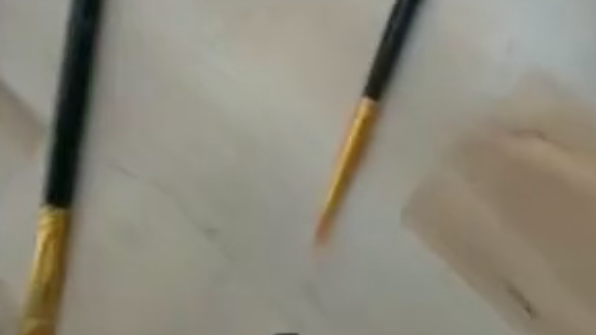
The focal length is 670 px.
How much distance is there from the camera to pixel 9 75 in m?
0.179

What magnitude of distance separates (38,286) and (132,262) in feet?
0.095

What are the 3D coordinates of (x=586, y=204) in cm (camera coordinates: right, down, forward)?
(6.0, 0.8, 13.4)

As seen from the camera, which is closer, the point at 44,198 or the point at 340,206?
the point at 340,206

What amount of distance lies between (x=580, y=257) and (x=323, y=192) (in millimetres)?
58

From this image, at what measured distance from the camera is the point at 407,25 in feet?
0.476

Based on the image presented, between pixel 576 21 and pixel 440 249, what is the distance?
5.4 cm

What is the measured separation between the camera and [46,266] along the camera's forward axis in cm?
17.5

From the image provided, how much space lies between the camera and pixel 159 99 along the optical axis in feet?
0.542

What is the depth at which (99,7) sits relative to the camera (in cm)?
17.0

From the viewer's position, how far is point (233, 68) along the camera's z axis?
6.26 inches

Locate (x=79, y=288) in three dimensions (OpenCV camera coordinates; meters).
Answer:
(-0.056, 0.032, 0.173)

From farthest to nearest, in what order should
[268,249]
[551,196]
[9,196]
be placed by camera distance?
[9,196]
[268,249]
[551,196]

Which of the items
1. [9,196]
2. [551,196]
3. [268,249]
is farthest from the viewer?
[9,196]

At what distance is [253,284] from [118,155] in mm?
47

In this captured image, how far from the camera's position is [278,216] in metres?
0.156

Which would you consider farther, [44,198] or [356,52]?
[44,198]

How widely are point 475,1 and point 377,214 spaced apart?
0.050m

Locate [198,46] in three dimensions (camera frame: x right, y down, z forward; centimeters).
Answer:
(-2.3, -2.8, 16.2)

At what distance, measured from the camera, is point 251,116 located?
0.518 ft

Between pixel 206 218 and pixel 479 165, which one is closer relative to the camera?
pixel 479 165

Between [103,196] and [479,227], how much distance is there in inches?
3.65

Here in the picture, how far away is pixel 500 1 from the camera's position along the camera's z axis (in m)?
0.140
